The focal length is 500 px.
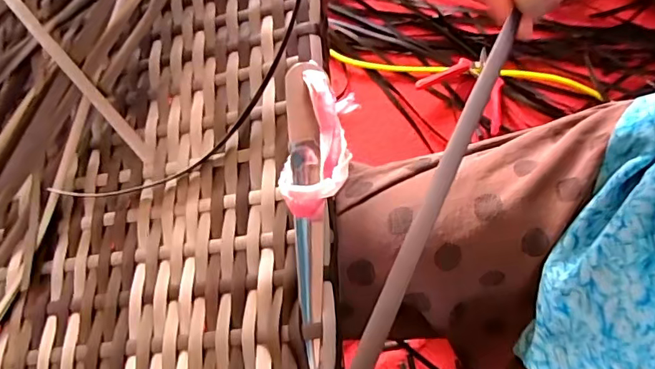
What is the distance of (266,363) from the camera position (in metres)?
0.293

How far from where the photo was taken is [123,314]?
32.7 cm

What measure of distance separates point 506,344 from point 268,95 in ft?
0.842

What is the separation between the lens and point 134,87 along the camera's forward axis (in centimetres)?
37.9

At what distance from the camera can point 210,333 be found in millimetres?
308

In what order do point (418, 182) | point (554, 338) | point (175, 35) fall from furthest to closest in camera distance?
1. point (175, 35)
2. point (418, 182)
3. point (554, 338)

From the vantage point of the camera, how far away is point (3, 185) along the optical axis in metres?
0.381

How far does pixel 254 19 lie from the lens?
1.206ft

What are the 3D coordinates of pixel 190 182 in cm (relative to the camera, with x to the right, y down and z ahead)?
(-9.2, -0.1, 34.2)

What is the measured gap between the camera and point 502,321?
0.375 m

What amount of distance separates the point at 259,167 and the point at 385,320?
16.4 centimetres

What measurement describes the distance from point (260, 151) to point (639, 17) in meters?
0.758

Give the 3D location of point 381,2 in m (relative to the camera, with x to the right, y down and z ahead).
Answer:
(0.092, -0.311, 0.839)

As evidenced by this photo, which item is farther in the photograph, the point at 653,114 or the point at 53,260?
the point at 53,260

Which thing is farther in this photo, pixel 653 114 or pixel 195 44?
pixel 195 44

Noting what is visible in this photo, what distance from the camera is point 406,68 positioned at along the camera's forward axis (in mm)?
796

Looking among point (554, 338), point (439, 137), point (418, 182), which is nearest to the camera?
point (554, 338)

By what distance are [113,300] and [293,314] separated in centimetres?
12.3

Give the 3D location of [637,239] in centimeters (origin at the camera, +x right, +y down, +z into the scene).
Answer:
(17.5, 3.1, 27.1)

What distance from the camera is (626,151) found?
31.8cm

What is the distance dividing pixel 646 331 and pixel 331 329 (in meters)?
0.172

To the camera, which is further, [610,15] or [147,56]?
[610,15]

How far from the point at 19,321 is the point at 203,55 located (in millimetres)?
216
